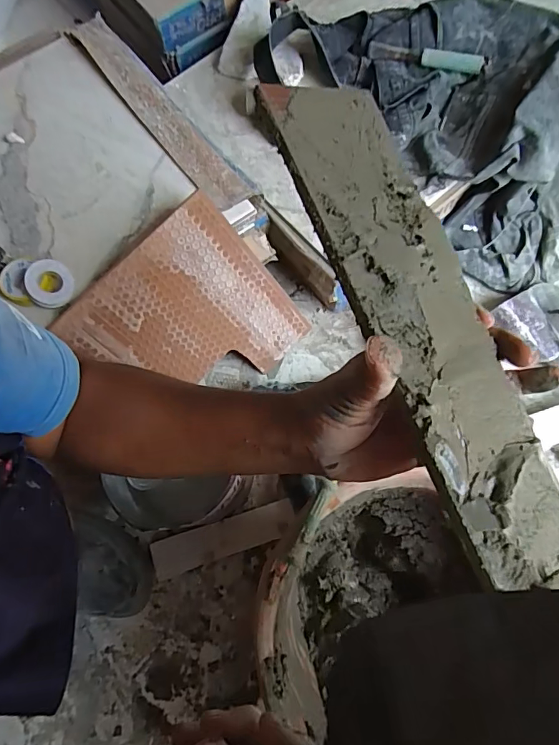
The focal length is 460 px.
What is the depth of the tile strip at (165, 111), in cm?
61.7
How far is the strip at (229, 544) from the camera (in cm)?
58.8
